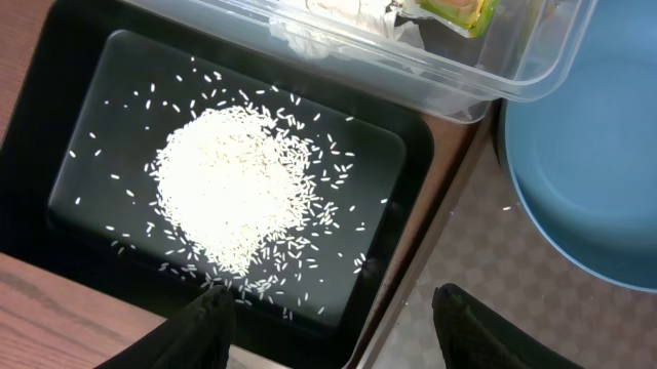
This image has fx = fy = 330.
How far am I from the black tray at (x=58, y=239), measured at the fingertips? 27.2 cm.
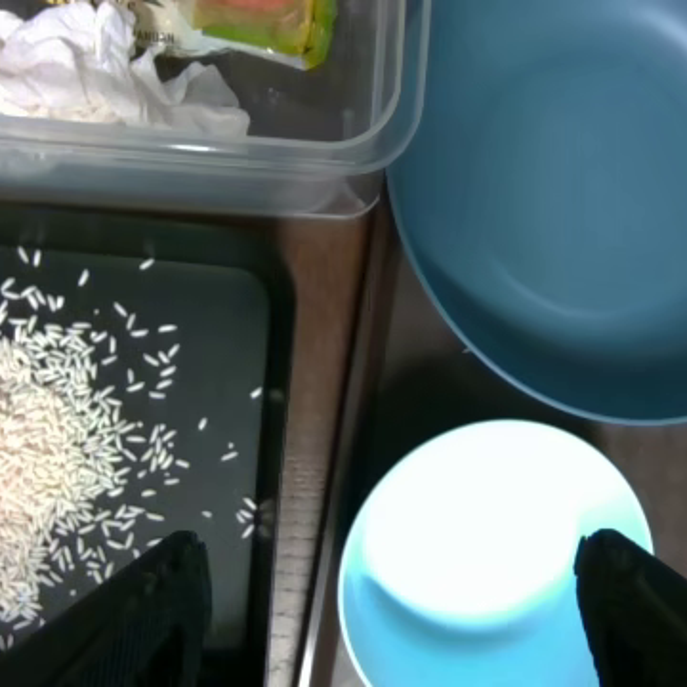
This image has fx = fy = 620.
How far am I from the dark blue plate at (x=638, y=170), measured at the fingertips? 24.6 cm.
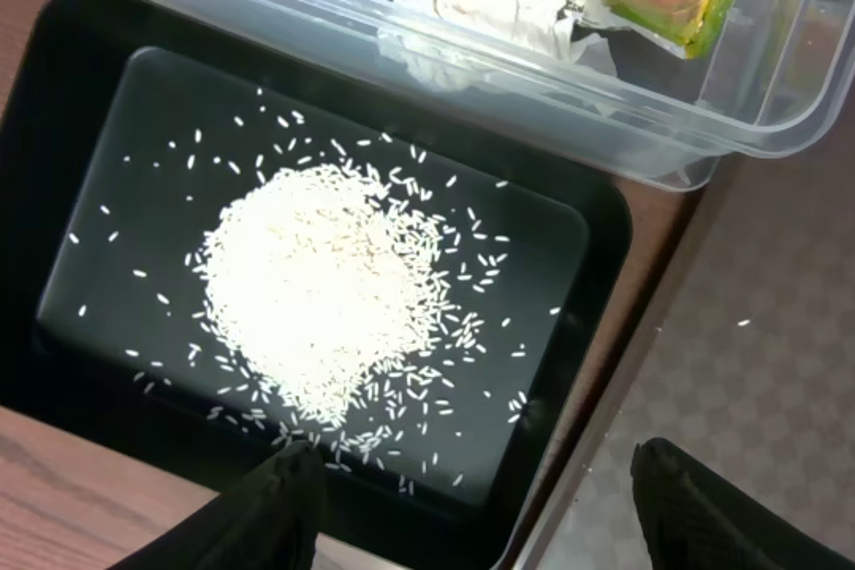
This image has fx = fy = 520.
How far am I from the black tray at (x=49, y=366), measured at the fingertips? 27.3 cm.
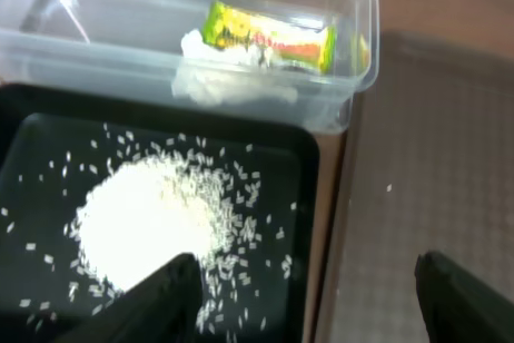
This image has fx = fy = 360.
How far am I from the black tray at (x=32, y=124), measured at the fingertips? 32.8 cm.
